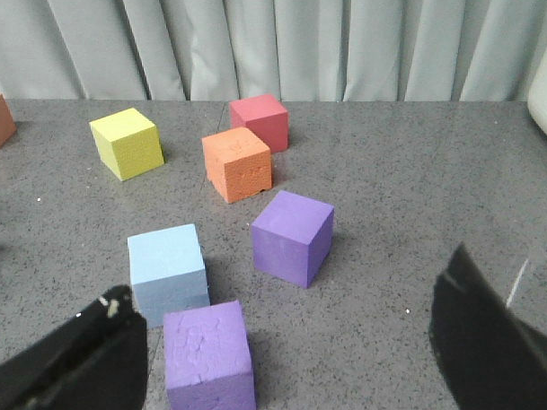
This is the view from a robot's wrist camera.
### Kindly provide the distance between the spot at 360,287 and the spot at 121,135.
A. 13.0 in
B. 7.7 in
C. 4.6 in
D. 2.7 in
A.

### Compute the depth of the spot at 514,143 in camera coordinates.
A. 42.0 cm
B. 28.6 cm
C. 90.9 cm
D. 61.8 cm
D.

